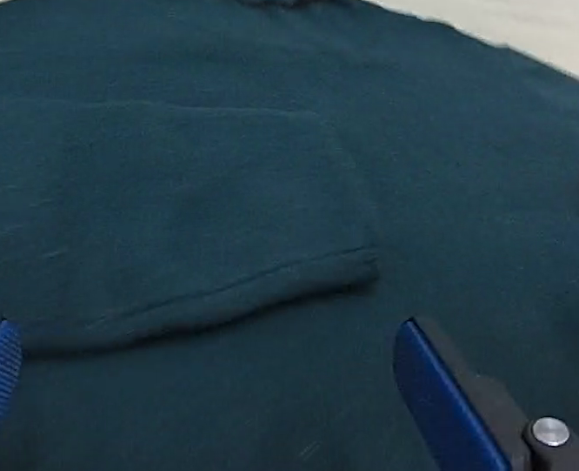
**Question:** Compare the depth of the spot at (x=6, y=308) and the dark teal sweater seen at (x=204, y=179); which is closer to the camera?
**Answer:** The spot at (x=6, y=308)

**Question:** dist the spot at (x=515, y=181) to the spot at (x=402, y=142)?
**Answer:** 6.9cm

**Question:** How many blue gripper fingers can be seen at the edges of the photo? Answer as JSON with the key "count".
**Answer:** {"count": 2}

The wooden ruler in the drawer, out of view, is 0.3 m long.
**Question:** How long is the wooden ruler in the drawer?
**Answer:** The wooden ruler in the drawer is 0.3 m long.

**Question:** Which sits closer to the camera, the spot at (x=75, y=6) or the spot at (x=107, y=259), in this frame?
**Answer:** The spot at (x=107, y=259)

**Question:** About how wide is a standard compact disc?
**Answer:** About 12 cm

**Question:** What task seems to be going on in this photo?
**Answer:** The gripper seems to be folding or handling a piece of clothing.

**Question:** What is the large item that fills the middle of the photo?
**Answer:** It is a dark teal piece of cloth that looks like a garment with part of it folded over.

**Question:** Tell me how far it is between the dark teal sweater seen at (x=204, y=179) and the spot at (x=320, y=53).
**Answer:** 13.4cm

